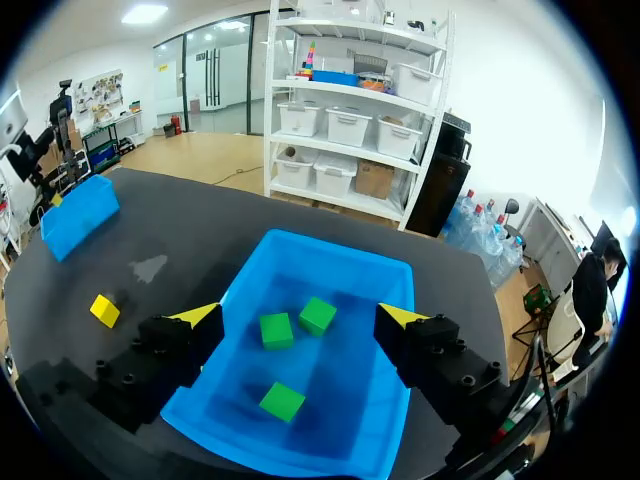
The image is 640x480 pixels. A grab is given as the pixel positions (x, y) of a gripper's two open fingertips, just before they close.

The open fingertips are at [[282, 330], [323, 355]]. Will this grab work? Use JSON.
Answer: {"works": false, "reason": "misses"}

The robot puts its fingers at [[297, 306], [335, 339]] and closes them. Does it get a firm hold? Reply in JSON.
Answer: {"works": true}

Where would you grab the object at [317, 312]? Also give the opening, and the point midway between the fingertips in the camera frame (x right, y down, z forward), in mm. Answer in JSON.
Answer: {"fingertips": [[296, 311], [337, 332]], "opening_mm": 53, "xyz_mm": [10, 99, 222]}

